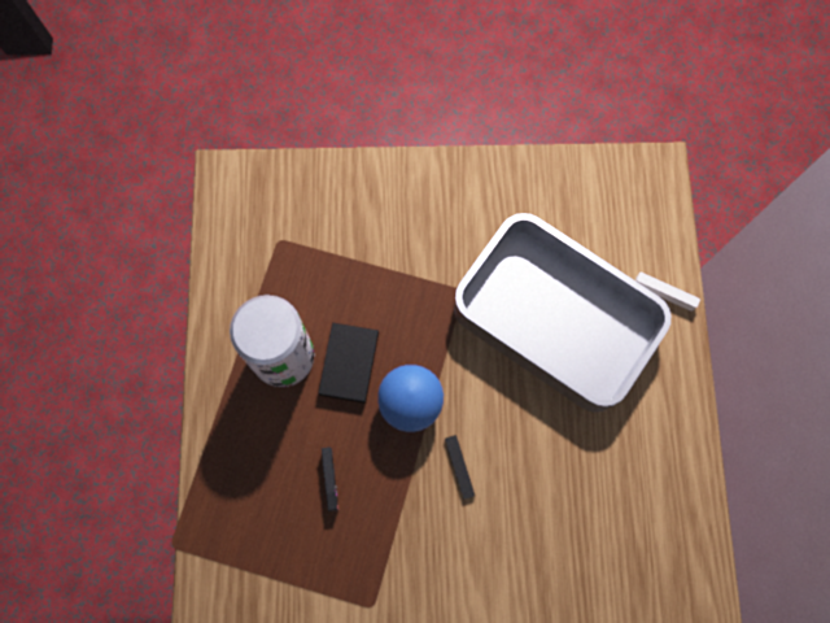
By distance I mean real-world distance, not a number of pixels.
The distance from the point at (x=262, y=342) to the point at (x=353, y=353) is 5 inches.
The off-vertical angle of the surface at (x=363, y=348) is 90°.
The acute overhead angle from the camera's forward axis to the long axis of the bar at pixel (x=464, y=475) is 19°.
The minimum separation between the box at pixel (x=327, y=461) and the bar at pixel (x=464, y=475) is 5 inches.
